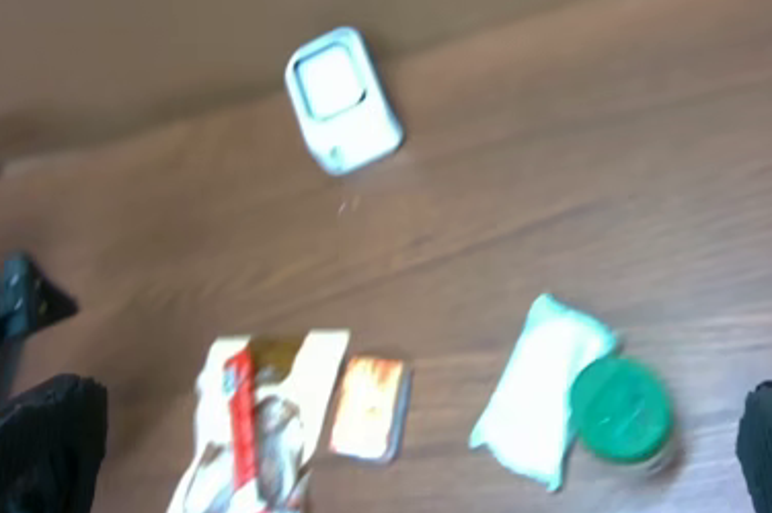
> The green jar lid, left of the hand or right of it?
I'm going with right.
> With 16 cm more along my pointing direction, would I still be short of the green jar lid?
yes
